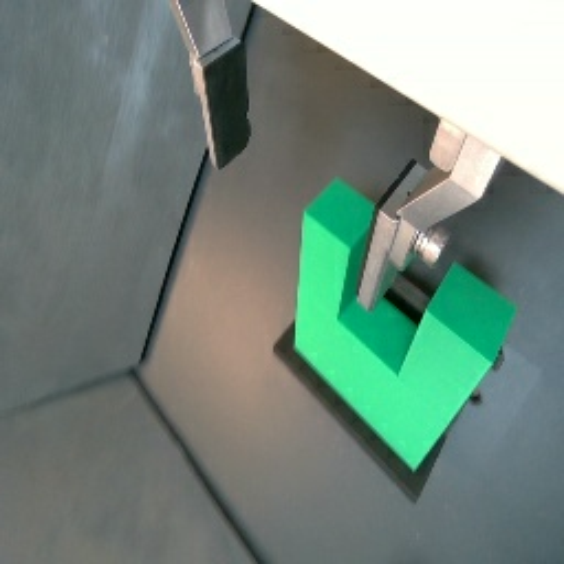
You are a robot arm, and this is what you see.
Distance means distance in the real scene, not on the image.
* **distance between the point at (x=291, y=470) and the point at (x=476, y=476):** 14.0 centimeters
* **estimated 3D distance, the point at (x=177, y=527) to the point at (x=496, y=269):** 31.2 centimeters
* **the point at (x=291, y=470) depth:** 29.4 centimeters
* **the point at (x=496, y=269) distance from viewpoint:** 21.5 centimeters
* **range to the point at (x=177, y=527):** 32.1 centimeters
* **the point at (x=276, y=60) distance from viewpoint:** 29.4 centimeters
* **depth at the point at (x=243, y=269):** 31.6 centimeters
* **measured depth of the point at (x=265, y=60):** 29.9 centimeters
